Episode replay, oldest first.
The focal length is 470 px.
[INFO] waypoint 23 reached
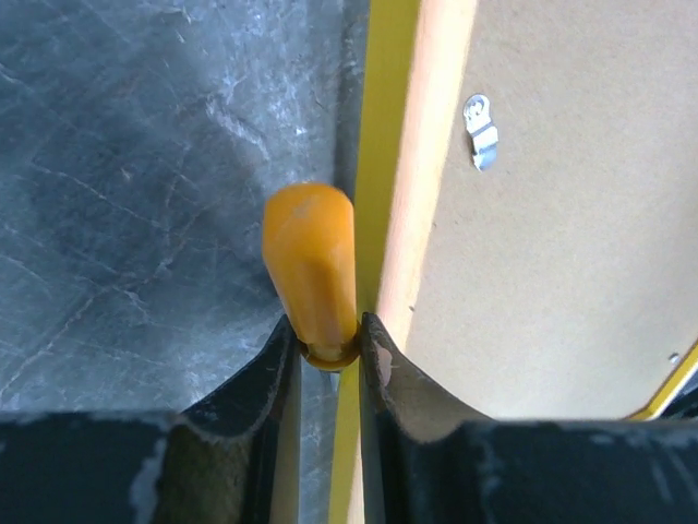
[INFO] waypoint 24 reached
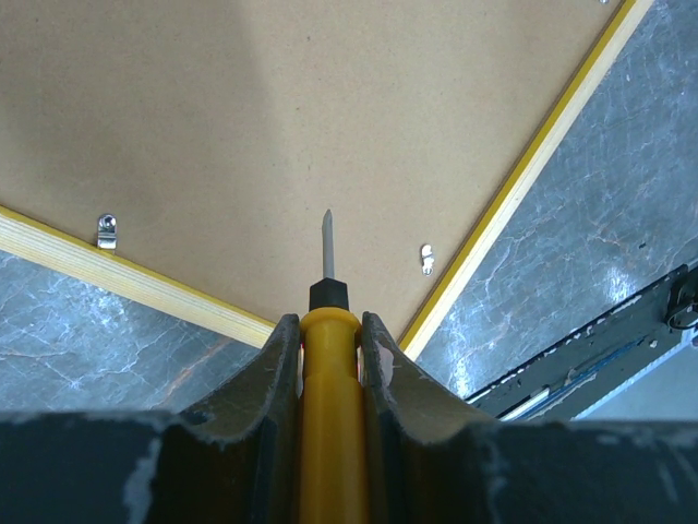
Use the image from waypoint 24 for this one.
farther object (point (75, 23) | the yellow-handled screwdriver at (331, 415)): point (75, 23)
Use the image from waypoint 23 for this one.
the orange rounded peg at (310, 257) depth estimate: 8.3 centimetres
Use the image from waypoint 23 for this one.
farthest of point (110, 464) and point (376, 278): point (376, 278)
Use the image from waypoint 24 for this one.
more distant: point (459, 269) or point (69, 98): point (459, 269)
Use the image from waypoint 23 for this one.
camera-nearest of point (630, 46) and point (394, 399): point (394, 399)
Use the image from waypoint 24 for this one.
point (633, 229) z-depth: 44.4 centimetres
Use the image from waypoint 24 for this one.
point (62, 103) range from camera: 19.9 centimetres
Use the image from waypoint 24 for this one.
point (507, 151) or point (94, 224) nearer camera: point (94, 224)
